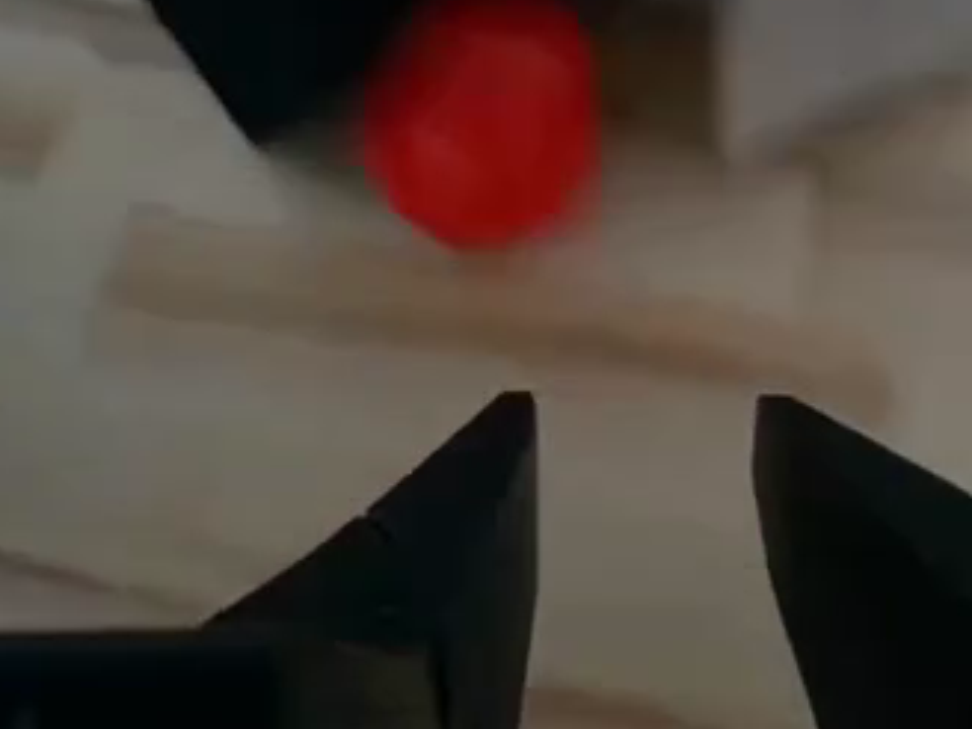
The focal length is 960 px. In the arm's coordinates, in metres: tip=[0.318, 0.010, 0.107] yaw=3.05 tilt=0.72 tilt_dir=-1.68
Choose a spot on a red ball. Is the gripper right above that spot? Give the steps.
Red ball: at (472, 108)
Going straight down, the gripper lands at: (599, 556)
Error right in the image ≈ -0.028 m
Error up in the image ≈ 0.089 m
Image right, in the arm's axes = (cos(yaw), sin(yaw)) = (cos(3.05), sin(3.05)) = (-0.996, 0.091)
Image up, in the arm's axes = (-sin(yaw), cos(yaw)) = (-0.091, -0.996)
Move = error right * image right + error up * image up = -0.028 * (-0.996, 0.091) + 0.089 * (-0.091, -0.996) = (0.020, -0.091) m
Goal = tip + move = (0.318, 0.010) + (0.020, -0.091) = (0.338, -0.081) m
Distance to move = sqrt(0.020^2 + (-0.091)^2) = 0.093 m
Lined up (within 0.02 m)? 0.093 >= 0.02, so no
